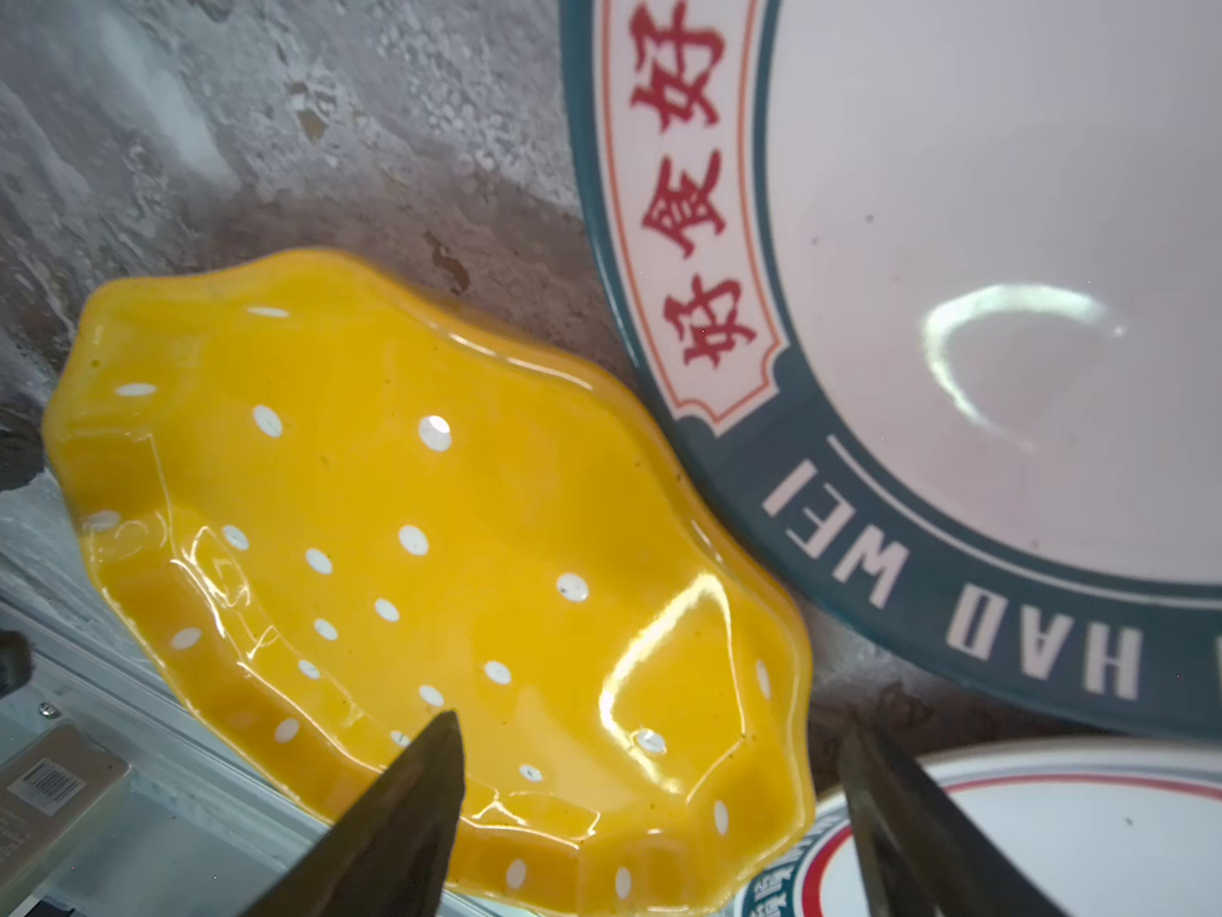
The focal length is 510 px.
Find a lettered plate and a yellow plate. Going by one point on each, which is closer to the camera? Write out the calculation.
Lettered plate: pixel (988, 265), depth ≈ 7.4 cm
Yellow plate: pixel (392, 520), depth ≈ 12.6 cm
Depths: 7.4 < 12.6
Closer: lettered plate
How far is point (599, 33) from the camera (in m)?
0.063
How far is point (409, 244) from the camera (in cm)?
10.2
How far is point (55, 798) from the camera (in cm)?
23.8
